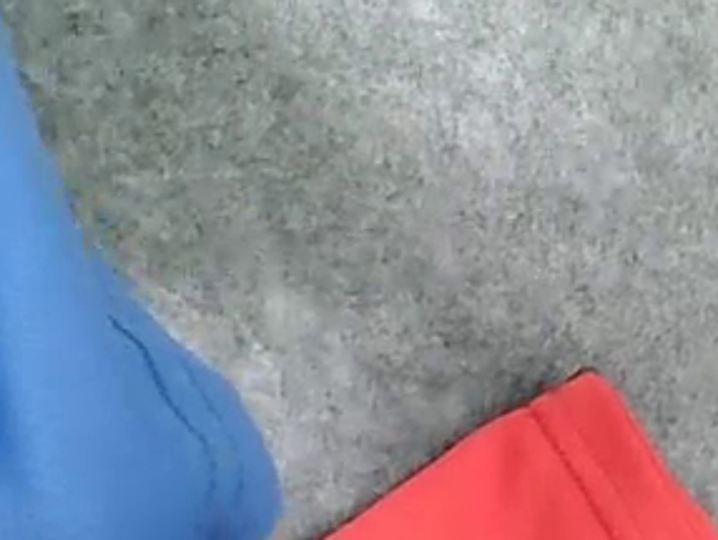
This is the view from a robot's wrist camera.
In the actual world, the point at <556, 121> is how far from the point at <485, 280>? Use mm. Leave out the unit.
46

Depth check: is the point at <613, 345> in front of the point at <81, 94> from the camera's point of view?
nope

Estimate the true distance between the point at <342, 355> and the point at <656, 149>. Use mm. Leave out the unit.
104

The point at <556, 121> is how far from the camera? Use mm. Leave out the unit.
314

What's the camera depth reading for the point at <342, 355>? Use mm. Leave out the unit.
294

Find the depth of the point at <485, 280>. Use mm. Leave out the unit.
307

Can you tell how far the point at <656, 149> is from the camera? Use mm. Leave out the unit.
323

